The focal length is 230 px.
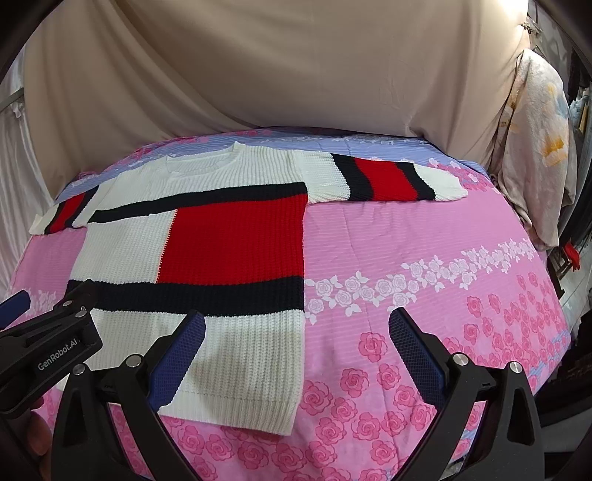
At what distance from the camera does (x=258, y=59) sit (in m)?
0.372

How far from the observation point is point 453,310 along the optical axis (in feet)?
0.862

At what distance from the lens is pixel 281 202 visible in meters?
0.374

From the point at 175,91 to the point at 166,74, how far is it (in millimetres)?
58

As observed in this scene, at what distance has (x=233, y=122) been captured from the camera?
0.577 meters

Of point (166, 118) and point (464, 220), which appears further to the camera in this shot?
point (166, 118)

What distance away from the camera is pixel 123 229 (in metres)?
0.331

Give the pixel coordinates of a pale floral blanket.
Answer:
[536,148]

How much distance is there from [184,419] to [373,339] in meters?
0.237

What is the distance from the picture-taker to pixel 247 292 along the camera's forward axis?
0.274 metres

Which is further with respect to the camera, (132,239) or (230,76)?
(230,76)

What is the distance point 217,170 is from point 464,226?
0.524m

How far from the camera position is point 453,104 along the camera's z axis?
0.410 meters

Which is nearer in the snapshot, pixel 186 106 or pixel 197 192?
pixel 197 192

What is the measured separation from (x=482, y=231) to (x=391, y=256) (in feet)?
0.860

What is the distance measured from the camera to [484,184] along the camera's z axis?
18.93 inches

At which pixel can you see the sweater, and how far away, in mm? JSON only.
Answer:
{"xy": [229, 236], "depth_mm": 330}

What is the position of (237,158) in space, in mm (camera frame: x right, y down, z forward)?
(-129, -198, 465)

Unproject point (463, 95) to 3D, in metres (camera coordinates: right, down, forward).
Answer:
(0.434, -0.398, 0.371)
